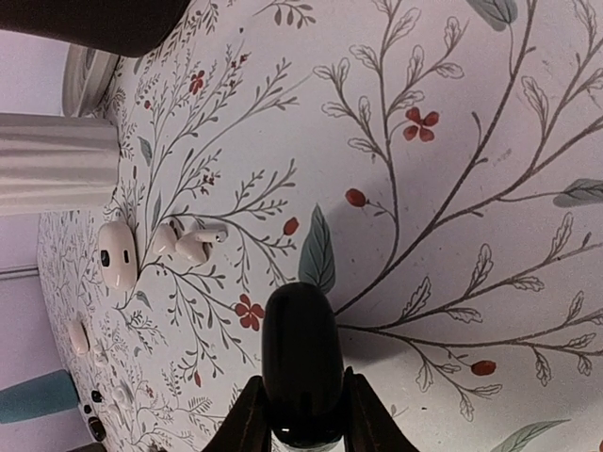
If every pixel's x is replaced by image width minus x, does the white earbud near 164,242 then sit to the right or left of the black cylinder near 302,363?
right

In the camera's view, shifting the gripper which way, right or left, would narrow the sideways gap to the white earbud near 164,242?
left

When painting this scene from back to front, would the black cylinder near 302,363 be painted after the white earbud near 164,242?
yes

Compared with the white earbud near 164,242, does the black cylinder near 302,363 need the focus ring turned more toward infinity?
no

